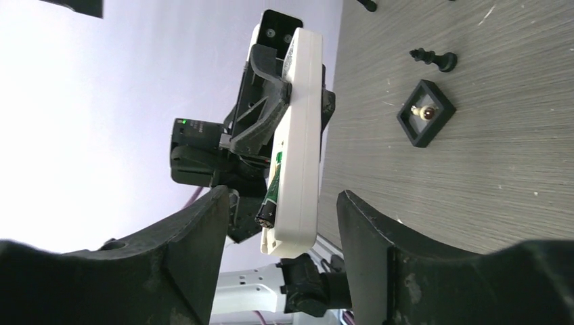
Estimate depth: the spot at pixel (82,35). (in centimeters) Approximately 65.7 cm.
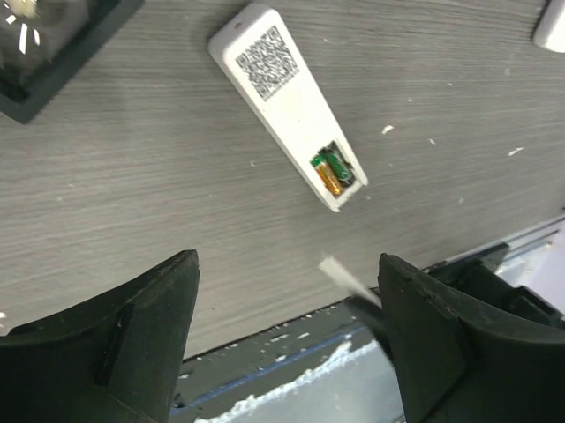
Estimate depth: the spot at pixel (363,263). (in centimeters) Approximately 38.4 cm.
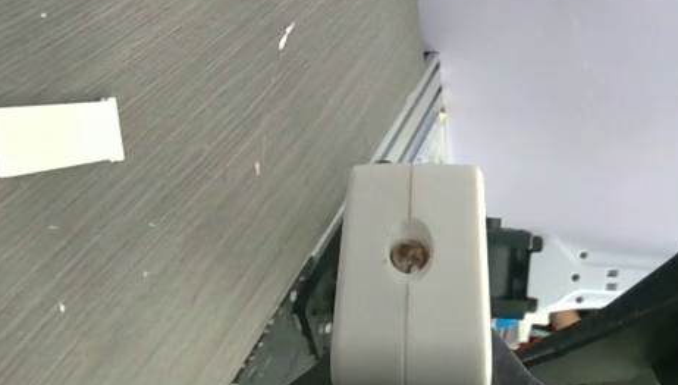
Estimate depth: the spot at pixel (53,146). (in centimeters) Approximately 26.0 cm.
